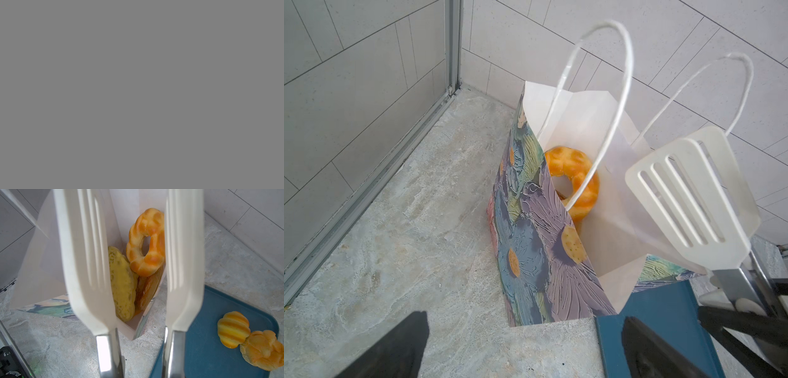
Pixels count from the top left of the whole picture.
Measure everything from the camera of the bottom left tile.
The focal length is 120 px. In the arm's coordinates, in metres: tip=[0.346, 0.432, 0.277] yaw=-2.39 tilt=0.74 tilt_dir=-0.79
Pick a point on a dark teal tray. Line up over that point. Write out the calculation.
Dark teal tray: pixel (207, 361)
Spot straight below the gripper: (142, 346)
Offset right in the image ≈ 0.175 m
Offset up in the image ≈ -0.037 m
Image right, in the arm's axes = (cos(yaw), sin(yaw)) = (cos(-2.39), sin(-2.39)) = (-0.731, -0.683)
Image up, in the arm's axes = (-sin(yaw), cos(yaw)) = (0.683, -0.731)
Move = offset right × image right + offset up × image up = 0.175 × (-0.731, -0.683) + (-0.037) × (0.683, -0.731) = (-0.153, -0.092) m
New position = tip + move = (0.346, 0.432) + (-0.153, -0.092) = (0.193, 0.340) m
Distance to move = √((-0.153)² + (-0.092)²) = 0.179 m
Already lined up (within 0.02 m)? 0.179 ≥ 0.02, so no
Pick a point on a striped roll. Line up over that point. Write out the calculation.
Striped roll: pixel (233, 329)
Spot straight below the gripper: (142, 346)
Offset right in the image ≈ 0.225 m
Offset up in the image ≈ 0.039 m
Image right, in the arm's axes = (cos(yaw), sin(yaw)) = (cos(-2.39), sin(-2.39)) = (-0.731, -0.683)
Image up, in the arm's axes = (-sin(yaw), cos(yaw)) = (0.683, -0.731)
Move = offset right × image right + offset up × image up = 0.225 × (-0.731, -0.683) + 0.039 × (0.683, -0.731) = (-0.138, -0.182) m
New position = tip + move = (0.346, 0.432) + (-0.138, -0.182) = (0.208, 0.250) m
Distance to move = √((-0.138)² + (-0.182)²) = 0.228 m
Already lined up (within 0.02 m)? 0.228 ≥ 0.02, so no
